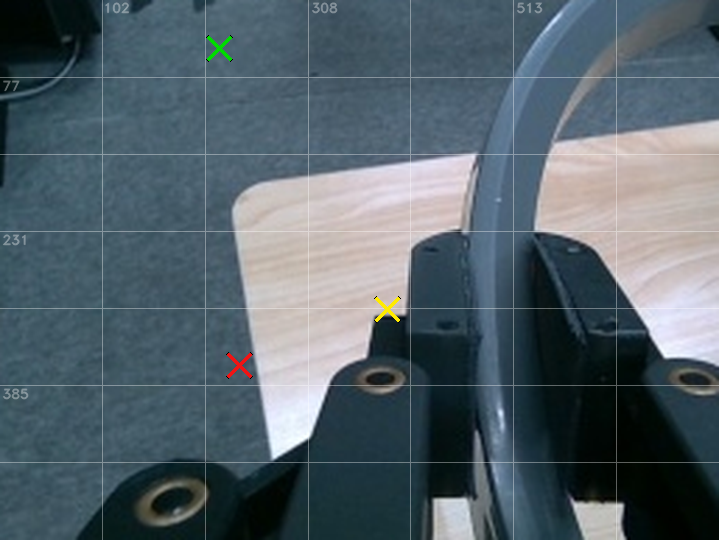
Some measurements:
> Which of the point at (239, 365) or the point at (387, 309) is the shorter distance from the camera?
The point at (387, 309)
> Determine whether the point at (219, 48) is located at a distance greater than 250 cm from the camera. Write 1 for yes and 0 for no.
0
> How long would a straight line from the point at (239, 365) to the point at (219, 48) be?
About 76.8 cm
